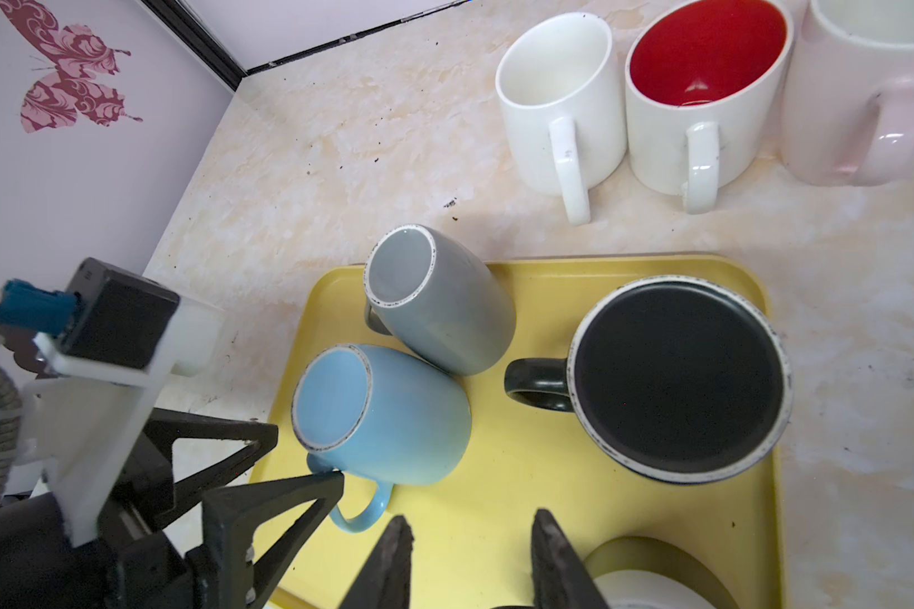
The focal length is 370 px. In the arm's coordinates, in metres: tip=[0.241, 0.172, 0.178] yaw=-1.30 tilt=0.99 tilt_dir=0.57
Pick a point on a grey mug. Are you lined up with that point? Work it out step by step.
Grey mug: at (440, 303)
Spot straight below the gripper: (582, 530)
Offset right in the picture ≈ -0.053 m
Offset up in the picture ≈ 0.111 m
Picture right, in the arm's axes = (cos(yaw), sin(yaw)) = (cos(-1.30), sin(-1.30)) = (0.267, -0.964)
Picture up, in the arm's axes = (-sin(yaw), cos(yaw)) = (0.964, 0.267)
Move = offset right · picture right + offset up · picture up = -0.053 · (0.267, -0.964) + 0.111 · (0.964, 0.267) = (0.093, 0.081) m
New position = tip + move = (0.241, 0.172) + (0.093, 0.081) = (0.334, 0.253) m
Length of the move = √(0.093² + 0.081²) = 0.123 m
Lined up (within 0.02 m)? 0.123 ≥ 0.02, so no
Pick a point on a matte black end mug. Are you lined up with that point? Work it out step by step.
Matte black end mug: at (671, 380)
Spot straight below the gripper: (582, 530)
Offset right in the picture ≈ 0.057 m
Offset up in the picture ≈ 0.053 m
Picture right, in the arm's axes = (cos(yaw), sin(yaw)) = (cos(-1.30), sin(-1.30)) = (0.267, -0.964)
Picture up, in the arm's axes = (-sin(yaw), cos(yaw)) = (0.964, 0.267)
Move = offset right · picture right + offset up · picture up = 0.057 · (0.267, -0.964) + 0.053 · (0.964, 0.267) = (0.066, -0.041) m
New position = tip + move = (0.241, 0.172) + (0.066, -0.041) = (0.307, 0.131) m
Length of the move = √(0.066² + (-0.041)²) = 0.078 m
Lined up (within 0.02 m)? 0.078 ≥ 0.02, so no
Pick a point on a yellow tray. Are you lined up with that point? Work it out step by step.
Yellow tray: at (533, 463)
Spot straight below the gripper: (582, 530)
Offset right in the picture ≈ -0.028 m
Offset up in the picture ≈ 0.038 m
Picture right, in the arm's axes = (cos(yaw), sin(yaw)) = (cos(-1.30), sin(-1.30)) = (0.267, -0.964)
Picture up, in the arm's axes = (-sin(yaw), cos(yaw)) = (0.964, 0.267)
Move = offset right · picture right + offset up · picture up = -0.028 · (0.267, -0.964) + 0.038 · (0.964, 0.267) = (0.029, 0.037) m
New position = tip + move = (0.241, 0.172) + (0.029, 0.037) = (0.270, 0.209) m
Length of the move = √(0.029² + 0.037²) = 0.047 m
Lined up (within 0.02 m)? 0.047 ≥ 0.02, so no
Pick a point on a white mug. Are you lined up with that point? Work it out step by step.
White mug: at (704, 63)
Spot straight below the gripper: (582, 530)
Offset right in the picture ≈ 0.125 m
Offset up in the picture ≈ 0.269 m
Picture right, in the arm's axes = (cos(yaw), sin(yaw)) = (cos(-1.30), sin(-1.30)) = (0.267, -0.964)
Picture up, in the arm's axes = (-sin(yaw), cos(yaw)) = (0.964, 0.267)
Move = offset right · picture right + offset up · picture up = 0.125 · (0.267, -0.964) + 0.269 · (0.964, 0.267) = (0.293, -0.049) m
New position = tip + move = (0.241, 0.172) + (0.293, -0.049) = (0.534, 0.123) m
Length of the move = √(0.293² + (-0.049)²) = 0.297 m
Lined up (within 0.02 m)? 0.297 ≥ 0.02, so no
